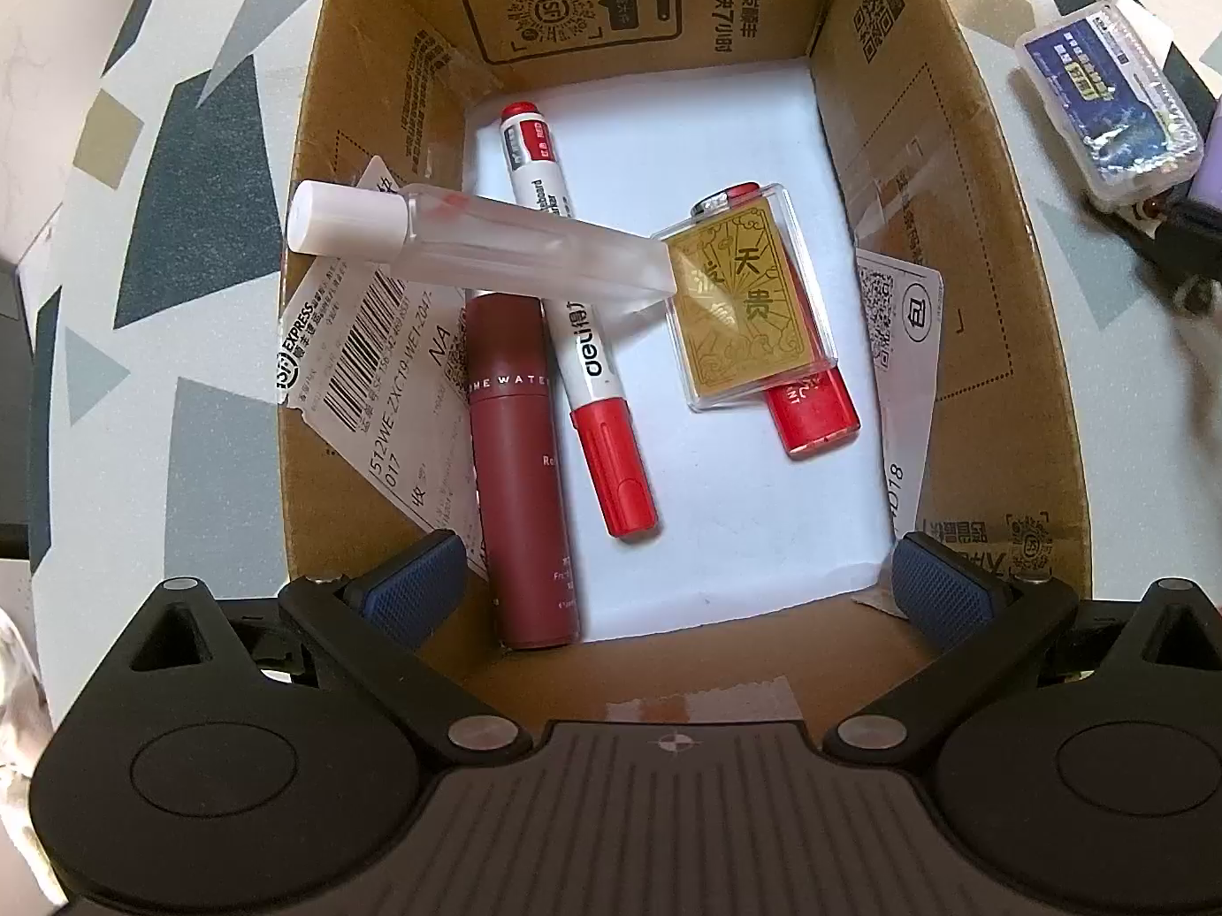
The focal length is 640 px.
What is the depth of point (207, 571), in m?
0.20
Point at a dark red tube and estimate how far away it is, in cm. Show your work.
Pixel: (517, 456)
Edges: (476, 476), (558, 467)
Apparent size = √((558 − 476)² + (476 − 467)²) = 82 px
Physical size ≈ 2.5 cm
Depth = focal length × physical size ÷ apparent size = 640 × 2.5 ÷ 82 = 19.5 cm
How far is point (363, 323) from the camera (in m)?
0.14
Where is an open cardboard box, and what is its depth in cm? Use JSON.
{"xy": [955, 279], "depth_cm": 14.5}
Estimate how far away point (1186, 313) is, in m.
0.20
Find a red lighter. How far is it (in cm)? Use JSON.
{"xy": [813, 404], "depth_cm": 19.3}
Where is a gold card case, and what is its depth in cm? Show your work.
Pixel: (746, 308)
Edges: (709, 197), (767, 390)
Apparent size = √((767 − 709)² + (390 − 197)²) = 202 px
Physical size ≈ 6.5 cm
Depth = focal length × physical size ÷ apparent size = 640 × 6.5 ÷ 202 = 20.6 cm
